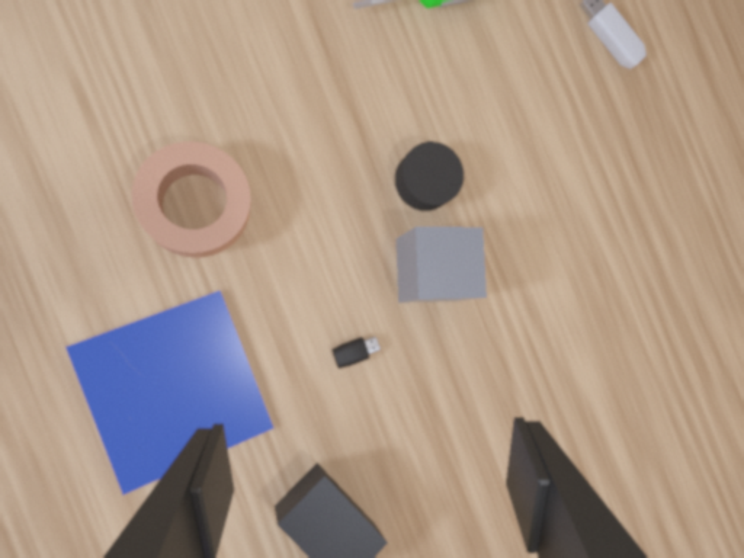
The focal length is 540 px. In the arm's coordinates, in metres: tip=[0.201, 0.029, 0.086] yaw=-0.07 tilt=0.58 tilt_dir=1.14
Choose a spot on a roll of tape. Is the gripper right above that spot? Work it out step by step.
Roll of tape: at (182, 166)
Going straight down, the gripper lands at: (291, 375)
Error right in the picture: about -0.052 m
Error up in the picture: about 0.103 m
Picture right, in the arm's axes = (cos(yaw), sin(yaw)) = (cos(-0.07), sin(-0.07)) = (0.998, -0.070)
Picture up, in the arm's axes = (-sin(yaw), cos(yaw)) = (0.070, 0.998)
Move = error right * picture right + error up * picture up = -0.052 * (0.998, -0.070) + 0.103 * (0.070, 0.998) = (-0.045, 0.106) m
New position = tip + move = (0.201, 0.029) + (-0.045, 0.106) = (0.156, 0.135) m
Length of the move = sqrt((-0.045)^2 + 0.106^2) = 0.115 m
Lined up (within 0.02 m)? 0.115 >= 0.02, so no
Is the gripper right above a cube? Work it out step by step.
Cube: at (441, 265)
Going straight down, the gripper lands at: (291, 375)
Error right in the picture: about 0.071 m
Error up in the picture: about 0.053 m
Picture right, in the arm's axes = (cos(yaw), sin(yaw)) = (cos(-0.07), sin(-0.07)) = (0.998, -0.070)
Picture up, in the arm's axes = (-sin(yaw), cos(yaw)) = (0.070, 0.998)
Move = error right * picture right + error up * picture up = 0.071 * (0.998, -0.070) + 0.053 * (0.070, 0.998) = (0.075, 0.048) m
New position = tip + move = (0.201, 0.029) + (0.075, 0.048) = (0.276, 0.077) m
Length of the move = sqrt(0.075^2 + 0.048^2) = 0.089 m
Lined up (within 0.02 m)? 0.089 >= 0.02, so no
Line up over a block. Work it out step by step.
Block: at (327, 519)
Going straight down, the gripper lands at: (291, 375)
Error right in the picture: about 0.014 m
Error up in the picture: about -0.065 m
Picture right, in the arm's axes = (cos(yaw), sin(yaw)) = (cos(-0.07), sin(-0.07)) = (0.998, -0.070)
Picture up, in the arm's axes = (-sin(yaw), cos(yaw)) = (0.070, 0.998)
Move = error right * picture right + error up * picture up = 0.014 * (0.998, -0.070) + (-0.065) * (0.070, 0.998) = (0.009, -0.066) m
New position = tip + move = (0.201, 0.029) + (0.009, -0.066) = (0.210, -0.037) m
Length of the move = sqrt(0.009^2 + (-0.066)^2) = 0.067 m
Lined up before the move (within 0.02 m)? 0.067 >= 0.02, so no
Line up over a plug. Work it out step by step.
Plug: at (355, 350)
Going straight down, the gripper lands at: (291, 375)
Error right in the picture: about 0.032 m
Error up in the picture: about 0.011 m
Picture right, in the arm's axes = (cos(yaw), sin(yaw)) = (cos(-0.07), sin(-0.07)) = (0.998, -0.070)
Picture up, in the arm's axes = (-sin(yaw), cos(yaw)) = (0.070, 0.998)
Move = error right * picture right + error up * picture up = 0.032 * (0.998, -0.070) + 0.011 * (0.070, 0.998) = (0.033, 0.009) m
New position = tip + move = (0.201, 0.029) + (0.033, 0.009) = (0.234, 0.038) m
Length of the move = sqrt(0.033^2 + 0.009^2) = 0.034 m
Lined up before the move (within 0.02 m)? 0.034 >= 0.02, so no
